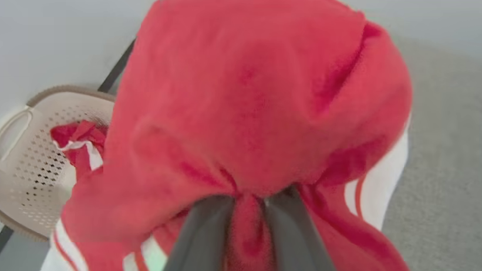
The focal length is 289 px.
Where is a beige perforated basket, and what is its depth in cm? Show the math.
Pixel: (25, 163)
Endpoints: (2, 222), (73, 85)
Size in pixels = sqrt((73 - 2)**2 + (222 - 85)**2) = 154 px
True size ~ 25.2 cm
Distance from the camera = focal length * true size / size in pixels = 289 * 25.2 / 154 = 47.3 cm
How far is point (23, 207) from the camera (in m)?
0.47
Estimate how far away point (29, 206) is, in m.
0.48
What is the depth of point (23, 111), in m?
0.49
